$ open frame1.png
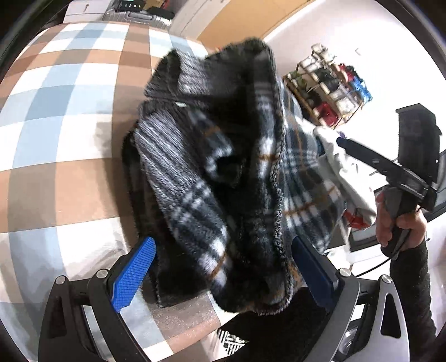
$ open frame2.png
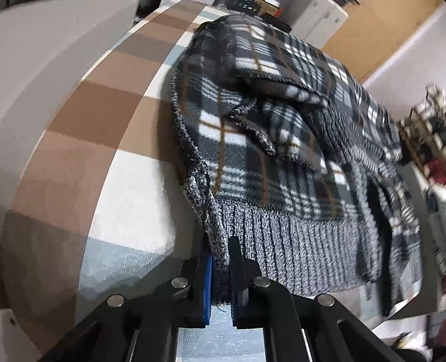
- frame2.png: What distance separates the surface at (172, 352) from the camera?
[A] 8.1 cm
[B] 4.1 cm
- [B] 4.1 cm
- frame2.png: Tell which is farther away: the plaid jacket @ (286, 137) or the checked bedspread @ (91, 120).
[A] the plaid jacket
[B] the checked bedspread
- [A] the plaid jacket
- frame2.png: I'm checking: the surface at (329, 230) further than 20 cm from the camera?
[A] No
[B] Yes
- [A] No
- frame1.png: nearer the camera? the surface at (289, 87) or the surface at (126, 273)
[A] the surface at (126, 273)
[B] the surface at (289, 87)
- [A] the surface at (126, 273)
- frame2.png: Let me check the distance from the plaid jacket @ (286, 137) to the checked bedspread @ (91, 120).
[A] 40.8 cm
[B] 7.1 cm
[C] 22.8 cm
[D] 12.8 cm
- [D] 12.8 cm
